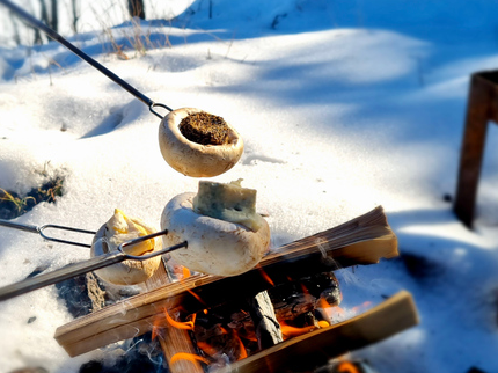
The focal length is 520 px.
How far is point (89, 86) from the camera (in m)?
0.714
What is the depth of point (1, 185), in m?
0.595
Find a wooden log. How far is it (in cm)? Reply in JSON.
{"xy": [249, 284], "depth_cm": 42.8}
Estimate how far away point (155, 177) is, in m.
0.566
